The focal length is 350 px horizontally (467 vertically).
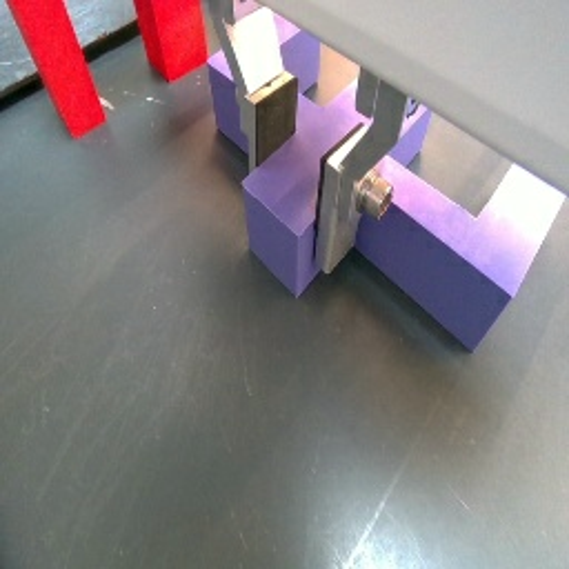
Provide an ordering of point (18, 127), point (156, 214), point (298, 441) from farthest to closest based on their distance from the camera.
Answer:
point (18, 127) → point (156, 214) → point (298, 441)

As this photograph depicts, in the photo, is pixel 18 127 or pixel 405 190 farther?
pixel 18 127

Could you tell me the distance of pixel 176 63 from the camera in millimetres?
217

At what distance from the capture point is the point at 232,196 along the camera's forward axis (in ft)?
0.573

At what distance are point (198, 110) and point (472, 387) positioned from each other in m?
0.179

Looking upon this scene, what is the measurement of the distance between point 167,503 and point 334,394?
6.3 centimetres

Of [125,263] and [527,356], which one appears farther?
[125,263]

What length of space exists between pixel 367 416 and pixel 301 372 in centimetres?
2.7

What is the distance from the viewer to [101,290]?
15.0cm

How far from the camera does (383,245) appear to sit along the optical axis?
0.152 metres

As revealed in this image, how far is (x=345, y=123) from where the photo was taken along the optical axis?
0.167 m

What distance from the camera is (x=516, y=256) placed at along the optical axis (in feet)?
0.428

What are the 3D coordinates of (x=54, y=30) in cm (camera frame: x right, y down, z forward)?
(-10.8, -9.3, 16.7)

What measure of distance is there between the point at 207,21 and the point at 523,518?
0.930 ft

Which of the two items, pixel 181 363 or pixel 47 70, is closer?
pixel 181 363

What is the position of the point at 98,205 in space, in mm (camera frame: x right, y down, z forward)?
(-89, -30, 172)

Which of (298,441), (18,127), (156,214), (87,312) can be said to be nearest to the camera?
(298,441)

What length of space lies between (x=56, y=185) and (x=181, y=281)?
87mm

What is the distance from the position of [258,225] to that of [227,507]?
80 millimetres

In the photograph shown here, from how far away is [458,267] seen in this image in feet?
0.438

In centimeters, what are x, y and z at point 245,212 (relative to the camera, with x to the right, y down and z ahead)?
(-1.4, -2.5, 15.3)

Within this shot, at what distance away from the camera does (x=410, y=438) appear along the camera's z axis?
0.121m

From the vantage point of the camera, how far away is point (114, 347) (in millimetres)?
138
